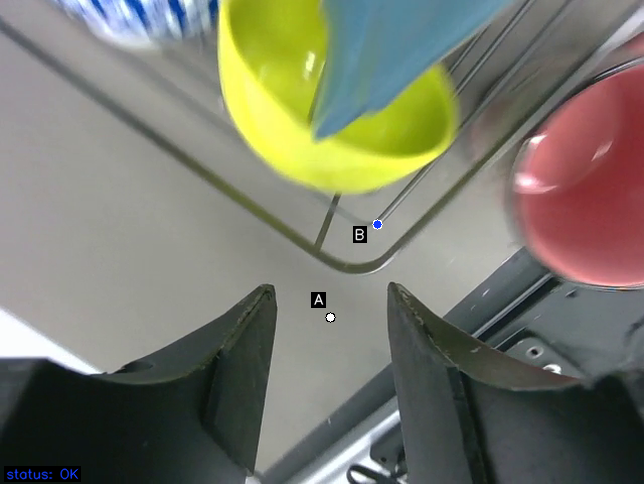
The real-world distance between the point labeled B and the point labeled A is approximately 9.2 cm.
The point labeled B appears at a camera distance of 28.6 cm.
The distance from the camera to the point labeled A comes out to 32.8 cm.
